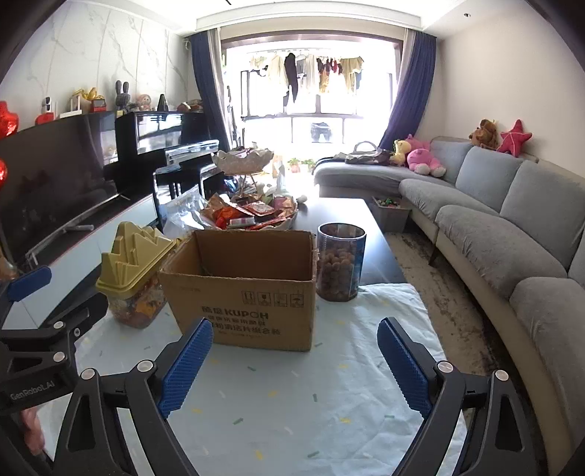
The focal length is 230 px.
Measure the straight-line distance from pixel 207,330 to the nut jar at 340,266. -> 34.8 centimetres
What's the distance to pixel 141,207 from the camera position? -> 141.1 centimetres
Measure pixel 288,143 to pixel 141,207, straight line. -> 324.8 centimetres
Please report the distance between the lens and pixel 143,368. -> 6.1 centimetres
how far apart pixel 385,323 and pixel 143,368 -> 10.7 centimetres
